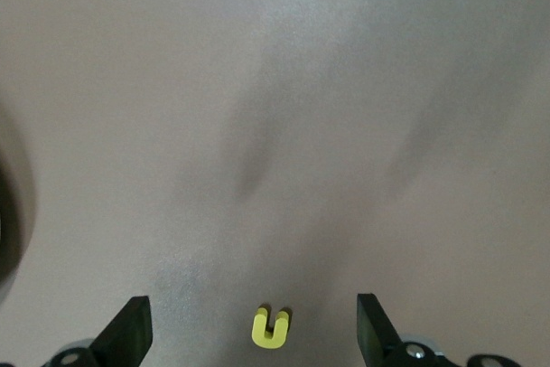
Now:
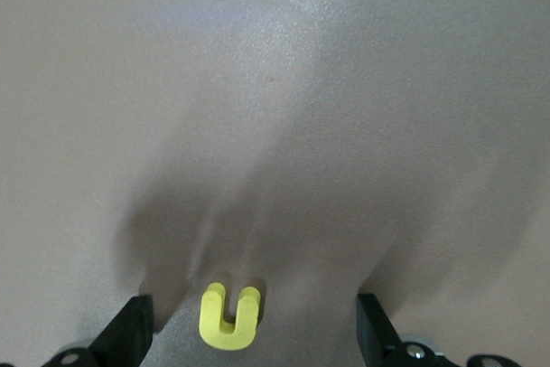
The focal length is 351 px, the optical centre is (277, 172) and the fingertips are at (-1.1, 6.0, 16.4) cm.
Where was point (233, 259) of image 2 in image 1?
[271, 284]
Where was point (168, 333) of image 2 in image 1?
[228, 334]
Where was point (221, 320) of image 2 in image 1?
[265, 330]
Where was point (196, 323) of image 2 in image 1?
[249, 330]
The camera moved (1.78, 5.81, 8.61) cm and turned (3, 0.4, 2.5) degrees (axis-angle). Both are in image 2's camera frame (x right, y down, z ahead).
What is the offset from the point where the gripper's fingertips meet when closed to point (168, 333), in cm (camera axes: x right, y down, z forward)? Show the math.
Same point in image 1: (228, 334)
Lens distortion: small
Without the rotation = (228, 334) rotated by (-3, -0.4, -2.5) degrees = (232, 359)
Disparity in x = 232 - 168 = 64 px
Pixels from centre = 232 - 277 = -45 px
Depth = (focal length * move right - pixels from centre * move ahead) / disparity = (351 * 1.78 - (-45) * 8.61) / 64 = (624.78 - (-387.45)) / 64 = 1012.23 / 64 = 15.8 cm
Right of the camera = (x - centre x) * depth / focal length = (168 - 277) * 15.8 / 351 = -4.9 cm
Down from the camera = (y - centre y) * depth / focal length = (333 - 172) * 15.8 / 351 = 7.2 cm
From the fingertips = (right, down, depth) - fingertips = (-4.9, 7.2, 15.8) - (-1.1, 6.0, 16.4) = (-3.8, 1.2, -0.6) cm
If I closed now, would that point be between the fingertips? maybe
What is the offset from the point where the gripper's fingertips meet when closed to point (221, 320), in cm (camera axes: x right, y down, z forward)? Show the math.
Same point in image 1: (265, 330)
Lens distortion: small
Without the rotation = (265, 330) rotated by (-3, -0.4, -2.5) degrees = (270, 353)
Disparity in x = 270 - 221 = 49 px
Pixels from centre = 270 - 277 = -7 px
Depth = (focal length * move right - pixels from centre * move ahead) / disparity = (351 * 1.78 - (-7) * 8.61) / 49 = (624.78 - (-60.27)) / 49 = 685.05 / 49 = 14.0 cm
Right of the camera = (x - centre x) * depth / focal length = (221 - 277) * 14.0 / 351 = -2.2 cm
Down from the camera = (y - centre y) * depth / focal length = (320 - 172) * 14.0 / 351 = 5.9 cm
From the fingertips = (right, down, depth) - fingertips = (-2.2, 5.9, 14.0) - (-1.1, 6.0, 16.4) = (-1.1, -0.1, -2.4) cm
If I closed now, would that point be between the fingertips? yes
